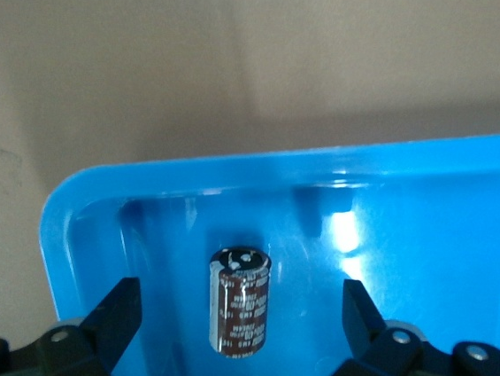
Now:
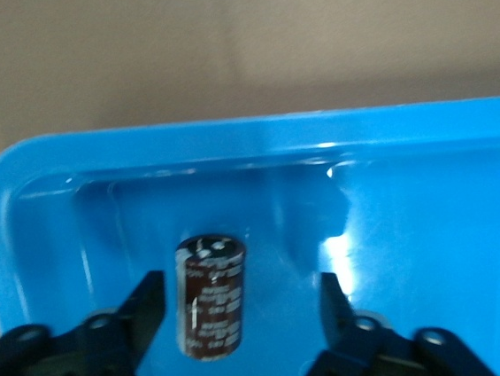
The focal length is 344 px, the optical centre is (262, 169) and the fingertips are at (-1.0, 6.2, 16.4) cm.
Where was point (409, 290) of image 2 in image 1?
[416, 291]
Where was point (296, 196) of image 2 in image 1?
[314, 212]
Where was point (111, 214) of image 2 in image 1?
[152, 226]
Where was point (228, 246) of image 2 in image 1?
[255, 259]
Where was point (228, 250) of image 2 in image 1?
[256, 263]
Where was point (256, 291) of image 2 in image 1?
[279, 295]
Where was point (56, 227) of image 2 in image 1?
[105, 239]
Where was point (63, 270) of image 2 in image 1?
[111, 275]
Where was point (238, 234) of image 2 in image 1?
[262, 245]
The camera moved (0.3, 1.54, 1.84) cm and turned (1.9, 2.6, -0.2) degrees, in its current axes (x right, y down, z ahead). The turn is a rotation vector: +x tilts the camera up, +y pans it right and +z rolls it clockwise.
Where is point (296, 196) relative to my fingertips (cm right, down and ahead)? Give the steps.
In image 1: (314, 212)
Lens distortion: small
Without the rotation = (314, 212) rotated by (-1.9, -2.6, 0.2) degrees = (298, 224)
Disparity in y = 224 − 196 = 28 px
Pixels from centre = 224 − 169 = 55 px
Depth = (focal length × move down − pixels from centre × move ahead) ÷ disparity = (344 × 1.54 − 55 × 1.84) ÷ 28 = (529.76 − 101.2) ÷ 28 = 428.56 ÷ 28 = 15.3 cm
Right of the camera = (x − centre x) × depth ÷ focal length = (296 − 262) × 15.3 ÷ 344 = 1.5 cm
Down from the camera = (y − centre y) × depth ÷ focal length = (196 − 169) × 15.3 ÷ 344 = 1.2 cm
From the fingertips = (right, down, depth) − fingertips = (1.5, 1.2, 15.3) − (-1.0, 6.2, 16.4) = (2.5, -5.0, -1.1) cm
Between the fingers? no
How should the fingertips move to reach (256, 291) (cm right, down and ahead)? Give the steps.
In image 1: (279, 295)
Lens distortion: small
Without the rotation = (279, 295) rotated by (-1.9, -2.6, 0.2) degrees = (263, 308)
Disparity in y = 308 − 291 = 17 px
Pixels from centre = 308 − 169 = 139 px
Depth = (focal length × move down − pixels from centre × move ahead) ÷ disparity = (344 × 1.54 − 139 × 1.84) ÷ 17 = (529.76 − 255.76) ÷ 17 = 274 ÷ 17 = 16.1 cm
Right of the camera = (x − centre x) × depth ÷ focal length = (256 − 262) × 16.1 ÷ 344 = -0.3 cm
Down from the camera = (y − centre y) × depth ÷ focal length = (291 − 169) × 16.1 ÷ 344 = 5.7 cm
From the fingertips = (right, down, depth) − fingertips = (-0.3, 5.7, 16.1) − (-1.0, 6.2, 16.4) = (0.7, -0.5, -0.3) cm
Between the fingers? yes
